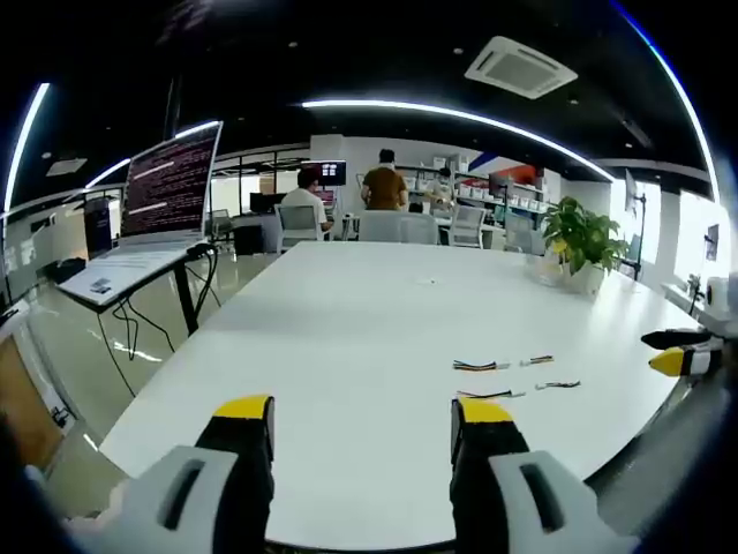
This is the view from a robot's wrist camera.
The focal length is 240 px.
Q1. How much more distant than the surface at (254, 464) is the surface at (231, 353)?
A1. 0.27 metres

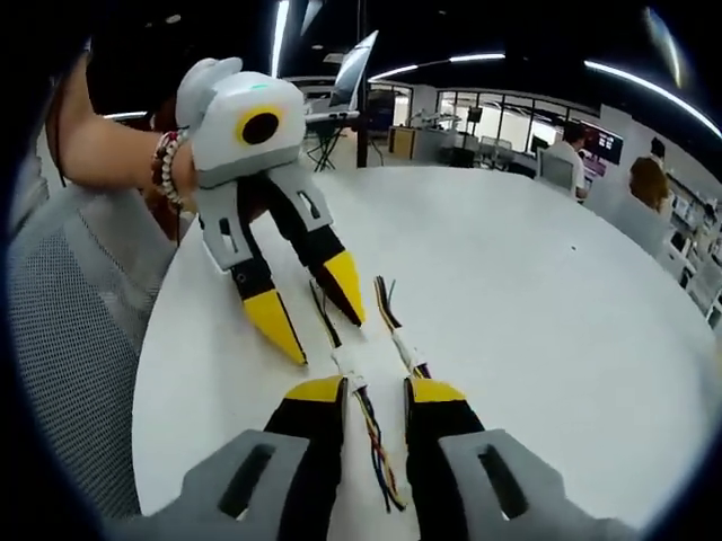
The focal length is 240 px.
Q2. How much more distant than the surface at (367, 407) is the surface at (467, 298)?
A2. 0.08 metres

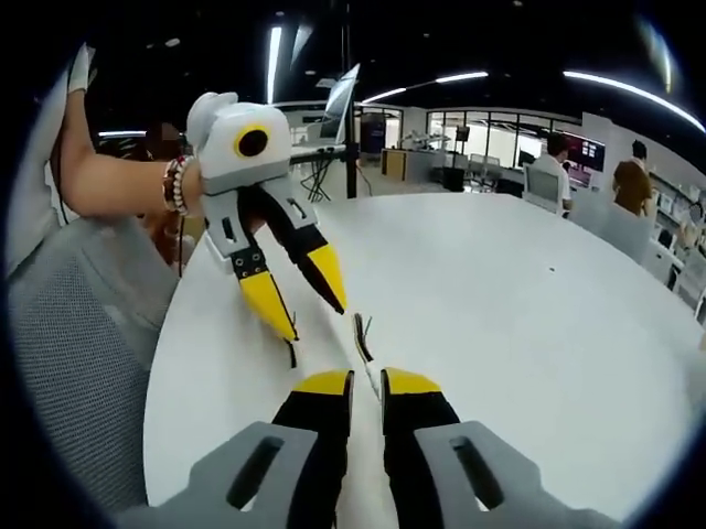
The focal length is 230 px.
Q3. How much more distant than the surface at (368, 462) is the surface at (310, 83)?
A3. 4.09 metres

